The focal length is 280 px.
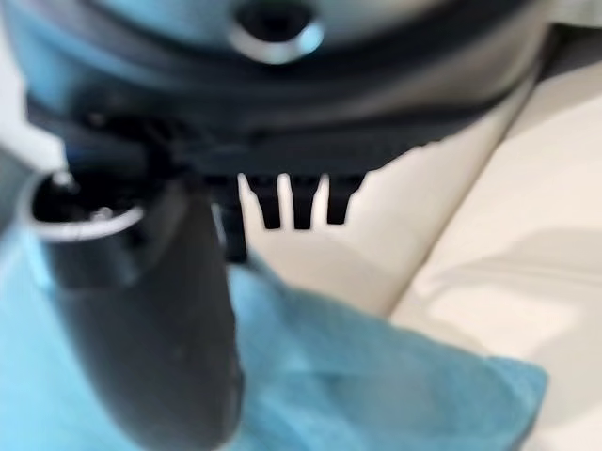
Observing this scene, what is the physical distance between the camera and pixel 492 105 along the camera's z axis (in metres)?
0.064

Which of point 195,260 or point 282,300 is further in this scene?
point 282,300

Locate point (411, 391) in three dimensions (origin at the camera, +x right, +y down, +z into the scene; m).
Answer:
(0.053, 0.074, 0.134)

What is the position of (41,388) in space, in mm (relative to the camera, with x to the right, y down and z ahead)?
(-119, 71, 129)

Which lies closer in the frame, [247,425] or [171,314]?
[171,314]

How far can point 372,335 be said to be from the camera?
0.144m

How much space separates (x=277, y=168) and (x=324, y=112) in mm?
21

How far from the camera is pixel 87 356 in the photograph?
56mm

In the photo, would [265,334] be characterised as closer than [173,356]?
No

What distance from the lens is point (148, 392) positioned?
0.063 m

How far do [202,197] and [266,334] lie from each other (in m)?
0.091

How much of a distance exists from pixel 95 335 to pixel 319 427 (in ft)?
0.369

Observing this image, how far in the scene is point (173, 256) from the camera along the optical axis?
5.6 cm

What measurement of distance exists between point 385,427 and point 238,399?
8.4cm

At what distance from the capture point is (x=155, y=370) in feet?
0.202

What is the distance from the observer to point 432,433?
0.131 m

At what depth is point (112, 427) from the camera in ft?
0.523
